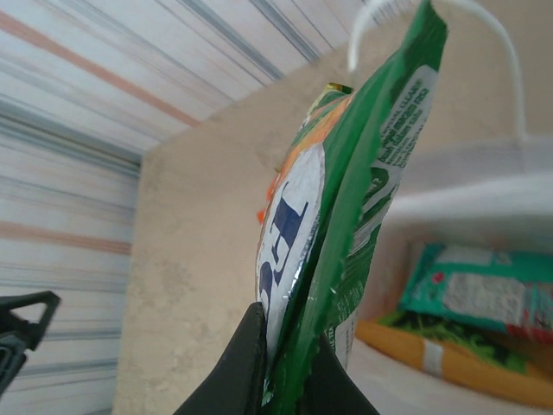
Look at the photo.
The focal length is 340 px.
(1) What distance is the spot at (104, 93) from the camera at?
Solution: Roughly 73.7cm.
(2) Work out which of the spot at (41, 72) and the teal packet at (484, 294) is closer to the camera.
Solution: The teal packet at (484, 294), by the look of it.
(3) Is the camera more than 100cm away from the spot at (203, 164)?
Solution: nope
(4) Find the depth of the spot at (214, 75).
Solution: It's about 68.7cm away.
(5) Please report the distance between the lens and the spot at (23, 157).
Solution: I'd estimate 81.0cm.
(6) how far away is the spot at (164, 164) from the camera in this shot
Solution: About 90.1cm from the camera.
